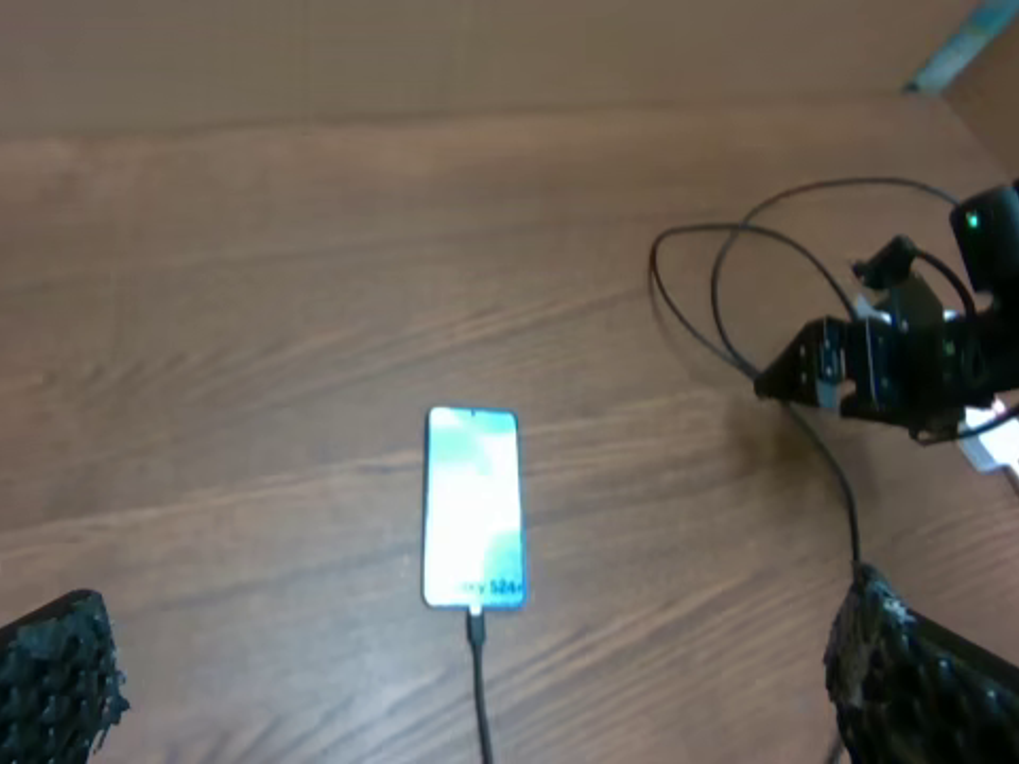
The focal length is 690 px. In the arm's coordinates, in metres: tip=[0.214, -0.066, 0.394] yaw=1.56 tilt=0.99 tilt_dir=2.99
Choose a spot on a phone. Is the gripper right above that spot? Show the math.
Phone: at (476, 521)
Where the gripper would land: (314, 740)
Offset right in the picture ≈ 0.106 m
Offset up in the picture ≈ 0.151 m
Picture right, in the arm's axes = (cos(yaw), sin(yaw)) = (cos(1.56), sin(1.56)) = (0.011, 1.000)
Picture up, in the arm's axes = (-sin(yaw), cos(yaw)) = (-1.000, 0.011)
Move = offset right · picture right + offset up · picture up = 0.106 · (0.011, 1.000) + 0.151 · (-1.000, 0.011) = (-0.150, 0.108) m
Target = tip + move = (0.214, -0.066) + (-0.150, 0.108) = (0.064, 0.042) m
Distance to move = √((-0.150)² + 0.108²) = 0.185 m
Lined up (within 0.02 m)? 0.185 ≥ 0.02, so no
